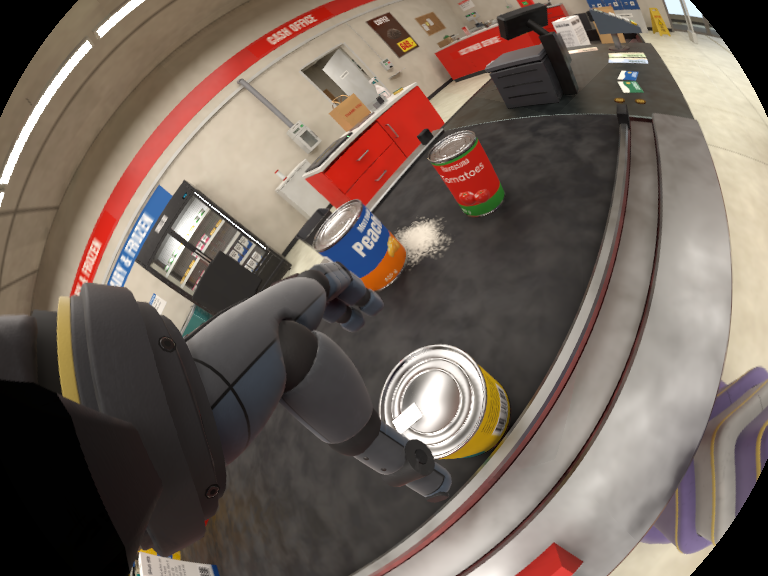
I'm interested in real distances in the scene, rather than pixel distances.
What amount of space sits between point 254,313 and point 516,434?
20.0cm

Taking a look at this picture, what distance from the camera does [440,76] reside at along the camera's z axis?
4.365 m

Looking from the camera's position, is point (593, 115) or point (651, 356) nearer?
point (651, 356)

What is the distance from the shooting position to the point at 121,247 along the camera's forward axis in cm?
233.8

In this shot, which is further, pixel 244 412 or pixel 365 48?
pixel 365 48

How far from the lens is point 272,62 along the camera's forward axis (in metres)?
2.671

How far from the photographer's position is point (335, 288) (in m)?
0.125

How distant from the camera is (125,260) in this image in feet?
7.963

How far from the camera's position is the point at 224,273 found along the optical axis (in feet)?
4.868

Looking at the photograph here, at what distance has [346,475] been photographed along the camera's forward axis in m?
0.250

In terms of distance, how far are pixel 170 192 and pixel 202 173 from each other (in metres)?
0.581

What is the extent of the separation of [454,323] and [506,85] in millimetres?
588

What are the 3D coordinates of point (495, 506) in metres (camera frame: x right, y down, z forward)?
(0.099, 0.195, 0.150)

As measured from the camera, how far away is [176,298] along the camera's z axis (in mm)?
3090

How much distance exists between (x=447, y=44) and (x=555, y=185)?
6111mm

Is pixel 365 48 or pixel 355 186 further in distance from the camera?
pixel 365 48

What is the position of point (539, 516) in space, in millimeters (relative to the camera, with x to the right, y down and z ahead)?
(119, 175, 110)

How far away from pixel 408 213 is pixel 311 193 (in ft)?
11.242

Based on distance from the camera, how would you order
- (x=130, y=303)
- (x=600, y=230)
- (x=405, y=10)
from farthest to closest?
(x=405, y=10) > (x=600, y=230) > (x=130, y=303)

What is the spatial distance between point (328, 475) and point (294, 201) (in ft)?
12.022

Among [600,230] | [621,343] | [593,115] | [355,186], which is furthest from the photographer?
[355,186]

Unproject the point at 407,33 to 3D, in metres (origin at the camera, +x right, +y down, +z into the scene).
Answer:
(0.521, -5.644, 3.566)

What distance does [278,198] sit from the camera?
3616 millimetres
